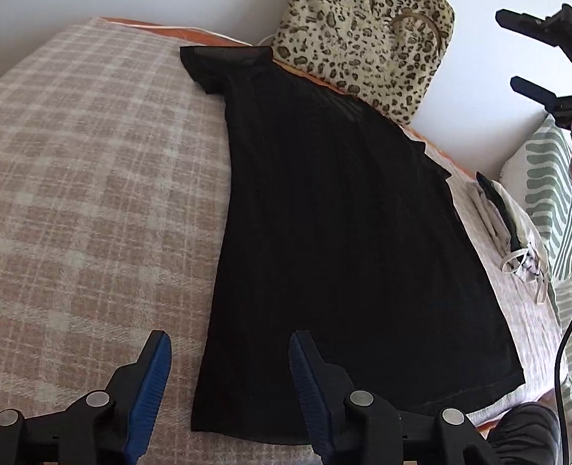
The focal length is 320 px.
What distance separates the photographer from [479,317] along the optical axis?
29.7cm

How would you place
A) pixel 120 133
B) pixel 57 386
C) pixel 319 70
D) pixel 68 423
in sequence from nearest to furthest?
pixel 68 423
pixel 57 386
pixel 120 133
pixel 319 70

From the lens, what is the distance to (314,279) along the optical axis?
0.209m

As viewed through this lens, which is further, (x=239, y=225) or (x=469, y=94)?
(x=469, y=94)

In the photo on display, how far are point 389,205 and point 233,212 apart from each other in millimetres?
185

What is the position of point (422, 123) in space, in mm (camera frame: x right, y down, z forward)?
(356, -278, 733)

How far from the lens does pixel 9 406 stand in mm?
82

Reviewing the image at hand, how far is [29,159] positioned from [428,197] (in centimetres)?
43.9

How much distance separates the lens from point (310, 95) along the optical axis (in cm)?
42.6

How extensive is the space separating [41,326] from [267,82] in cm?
36.7

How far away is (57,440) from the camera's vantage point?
49 millimetres

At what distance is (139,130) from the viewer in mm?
228

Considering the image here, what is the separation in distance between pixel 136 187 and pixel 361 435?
189 millimetres

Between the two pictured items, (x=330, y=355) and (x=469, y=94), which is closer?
(x=330, y=355)

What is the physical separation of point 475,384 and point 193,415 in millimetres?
260

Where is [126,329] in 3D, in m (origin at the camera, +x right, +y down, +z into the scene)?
(-0.076, 0.047, 0.134)

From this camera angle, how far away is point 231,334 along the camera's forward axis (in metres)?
0.153

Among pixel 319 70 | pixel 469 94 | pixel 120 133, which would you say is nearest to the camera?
pixel 120 133

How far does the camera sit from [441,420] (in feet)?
0.219

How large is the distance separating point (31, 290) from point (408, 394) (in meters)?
0.239

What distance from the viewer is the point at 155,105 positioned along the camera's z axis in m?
0.259

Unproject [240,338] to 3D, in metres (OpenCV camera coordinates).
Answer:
(-0.022, 0.053, 0.154)

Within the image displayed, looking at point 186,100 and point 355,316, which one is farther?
point 186,100
